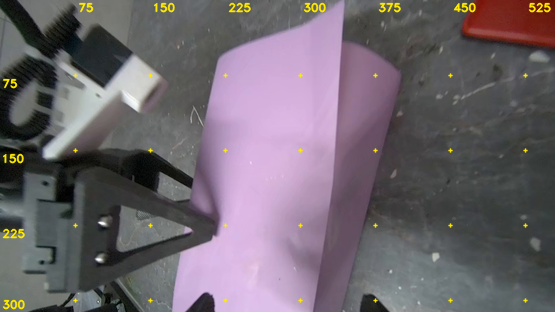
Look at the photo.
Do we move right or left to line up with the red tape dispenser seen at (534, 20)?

right

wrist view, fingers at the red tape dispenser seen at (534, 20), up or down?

up

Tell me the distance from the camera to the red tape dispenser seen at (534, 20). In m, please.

0.117 m

